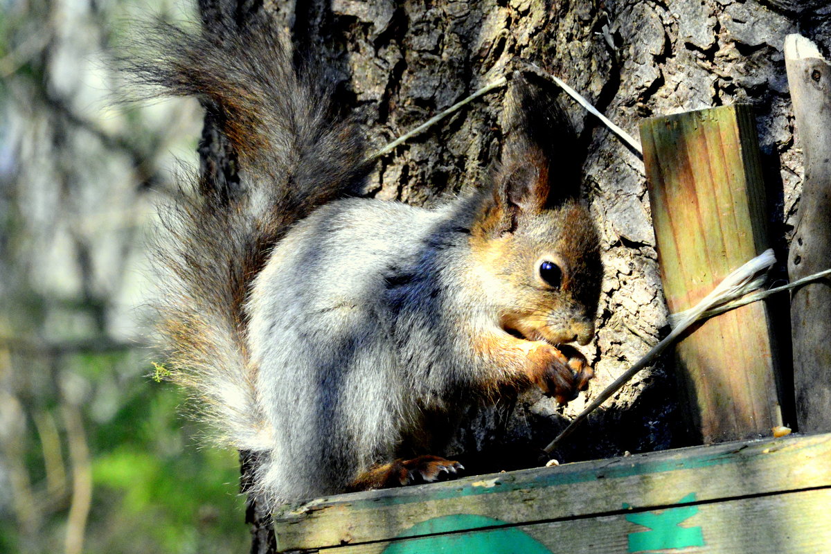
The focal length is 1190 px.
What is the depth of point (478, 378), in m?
0.610
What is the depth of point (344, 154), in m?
0.655
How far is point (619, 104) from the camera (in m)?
0.621
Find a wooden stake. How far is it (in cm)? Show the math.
Position in the image: (706, 254)
Endpoints: (695, 112), (735, 438)
Apparent span = √((735 − 695)² + (438 − 112)²) = 328 px
True span ≈ 14.4 cm
Depth = focal length × true span / apparent span = 1190 × 14.4 / 328 = 52.2 cm
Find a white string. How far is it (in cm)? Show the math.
Position in the image: (681, 325)
Endpoints: (543, 449), (771, 251)
Apparent span = √((771 − 543)² + (449 − 251)²) = 302 px
True span ≈ 13.1 cm
Depth = focal length × true span / apparent span = 1190 × 13.1 / 302 = 51.6 cm
